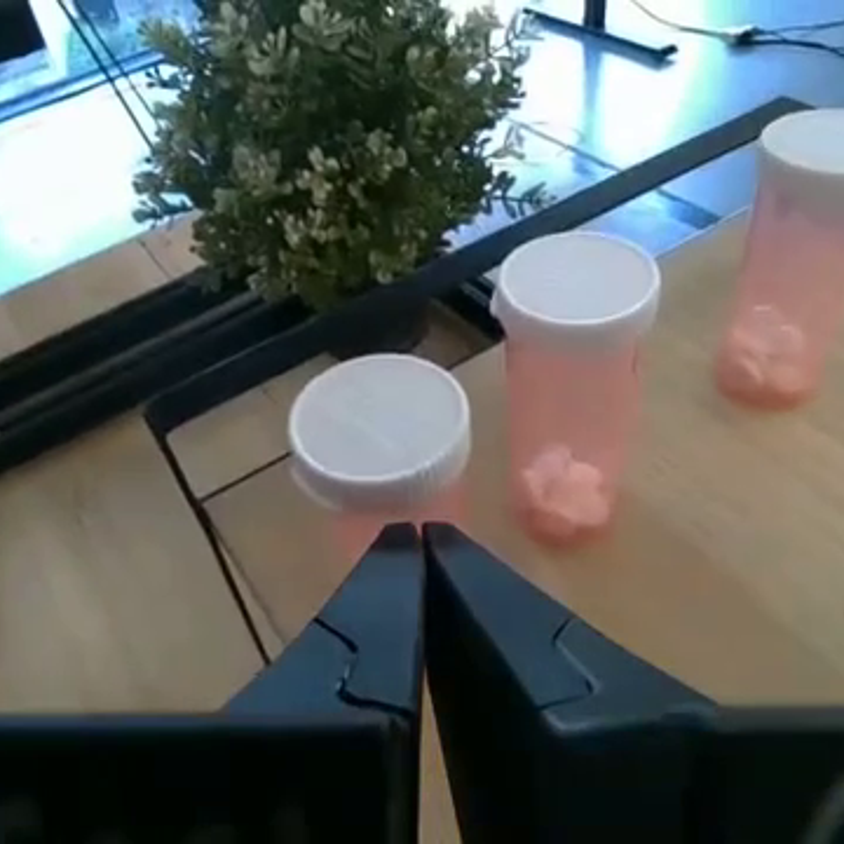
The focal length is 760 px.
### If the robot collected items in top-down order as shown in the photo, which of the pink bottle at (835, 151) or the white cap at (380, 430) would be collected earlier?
the pink bottle

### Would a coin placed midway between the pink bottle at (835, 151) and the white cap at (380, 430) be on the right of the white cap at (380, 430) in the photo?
yes

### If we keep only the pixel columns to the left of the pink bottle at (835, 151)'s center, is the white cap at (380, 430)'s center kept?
yes

